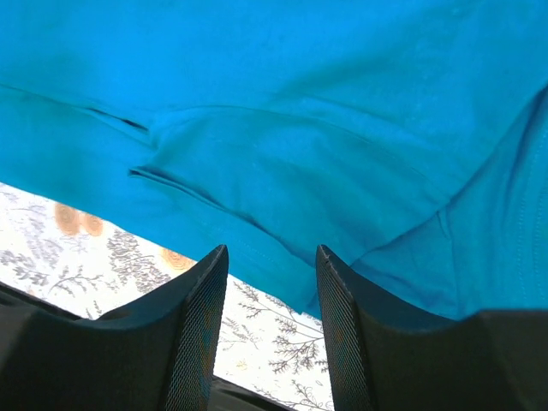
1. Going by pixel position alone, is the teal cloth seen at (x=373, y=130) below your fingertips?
Nope
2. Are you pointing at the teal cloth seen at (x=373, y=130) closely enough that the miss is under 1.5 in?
Nope
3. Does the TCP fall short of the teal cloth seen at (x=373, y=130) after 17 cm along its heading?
Nope
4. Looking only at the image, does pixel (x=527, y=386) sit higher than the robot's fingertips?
Nope
